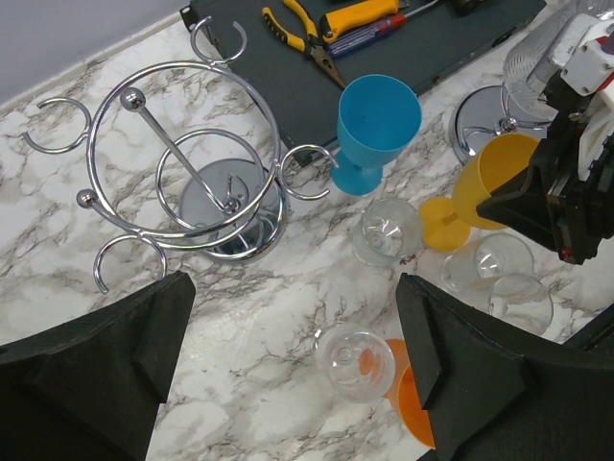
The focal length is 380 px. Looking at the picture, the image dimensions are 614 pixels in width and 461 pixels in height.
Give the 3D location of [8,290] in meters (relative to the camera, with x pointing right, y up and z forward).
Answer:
(-0.397, -0.073, 0.489)

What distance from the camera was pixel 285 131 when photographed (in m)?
0.502

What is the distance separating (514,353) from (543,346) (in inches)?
0.41

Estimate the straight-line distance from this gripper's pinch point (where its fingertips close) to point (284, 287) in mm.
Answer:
358

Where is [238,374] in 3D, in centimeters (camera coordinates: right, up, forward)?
(-9.2, -17.7, 47.8)

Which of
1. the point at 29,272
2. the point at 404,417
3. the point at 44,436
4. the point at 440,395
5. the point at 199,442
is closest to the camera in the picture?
the point at 44,436

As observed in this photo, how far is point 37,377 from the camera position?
0.215ft

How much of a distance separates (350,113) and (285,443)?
40.5cm

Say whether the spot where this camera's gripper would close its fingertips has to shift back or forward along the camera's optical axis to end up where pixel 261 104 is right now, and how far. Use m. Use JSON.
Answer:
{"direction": "forward", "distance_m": 0.152}

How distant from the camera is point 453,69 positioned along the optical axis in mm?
555

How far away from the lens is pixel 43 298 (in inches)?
19.22

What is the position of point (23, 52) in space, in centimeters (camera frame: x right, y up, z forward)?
(-38.8, 24.7, 50.4)

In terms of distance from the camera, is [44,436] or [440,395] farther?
[440,395]

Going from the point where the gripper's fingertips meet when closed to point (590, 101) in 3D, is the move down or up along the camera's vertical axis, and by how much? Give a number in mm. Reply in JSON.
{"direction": "up", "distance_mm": 90}

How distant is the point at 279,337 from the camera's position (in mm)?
489

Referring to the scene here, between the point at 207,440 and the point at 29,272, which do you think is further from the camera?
the point at 29,272

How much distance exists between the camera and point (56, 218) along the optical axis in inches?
20.08

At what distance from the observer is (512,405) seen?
6.6 centimetres

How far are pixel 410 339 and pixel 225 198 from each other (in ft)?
1.264

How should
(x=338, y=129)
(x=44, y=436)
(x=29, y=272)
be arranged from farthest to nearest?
(x=29, y=272) > (x=338, y=129) > (x=44, y=436)

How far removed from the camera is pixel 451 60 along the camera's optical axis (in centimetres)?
53.2

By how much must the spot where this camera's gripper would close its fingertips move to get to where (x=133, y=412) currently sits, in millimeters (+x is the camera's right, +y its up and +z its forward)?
(-41, -29, -49)

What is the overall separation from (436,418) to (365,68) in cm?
50.7

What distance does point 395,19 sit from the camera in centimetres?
52.0

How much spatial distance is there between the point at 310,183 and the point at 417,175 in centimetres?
15.5

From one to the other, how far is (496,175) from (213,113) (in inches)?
15.31

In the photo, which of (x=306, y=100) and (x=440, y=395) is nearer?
(x=440, y=395)
